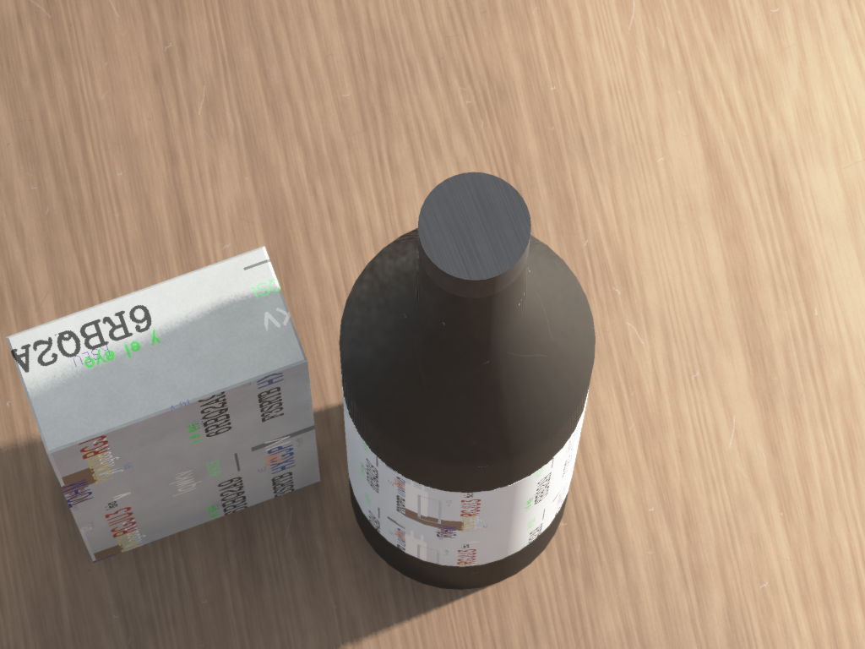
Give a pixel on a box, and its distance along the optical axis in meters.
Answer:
[172,403], 1.062 meters

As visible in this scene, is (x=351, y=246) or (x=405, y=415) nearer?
(x=405, y=415)

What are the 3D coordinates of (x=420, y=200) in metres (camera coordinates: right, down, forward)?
(-0.004, -0.044, 1.249)

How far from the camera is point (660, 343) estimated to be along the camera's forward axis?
123.6 centimetres

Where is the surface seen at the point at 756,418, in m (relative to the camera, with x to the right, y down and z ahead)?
(0.113, 0.033, 1.229)

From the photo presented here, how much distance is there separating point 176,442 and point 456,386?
0.431ft

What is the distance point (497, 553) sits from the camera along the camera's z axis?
1.163m

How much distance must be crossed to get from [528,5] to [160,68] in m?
0.134

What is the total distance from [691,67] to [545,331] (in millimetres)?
280

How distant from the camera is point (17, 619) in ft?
3.963

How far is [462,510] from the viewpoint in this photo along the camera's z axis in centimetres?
109.1

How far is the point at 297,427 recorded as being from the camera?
1138mm

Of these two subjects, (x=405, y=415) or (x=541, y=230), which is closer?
(x=405, y=415)

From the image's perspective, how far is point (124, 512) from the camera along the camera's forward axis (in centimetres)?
116.1

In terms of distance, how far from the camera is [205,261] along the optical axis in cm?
124.3

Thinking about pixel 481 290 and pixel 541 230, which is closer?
pixel 481 290

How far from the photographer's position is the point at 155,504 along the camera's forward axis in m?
1.167

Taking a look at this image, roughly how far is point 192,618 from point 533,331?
0.256 m
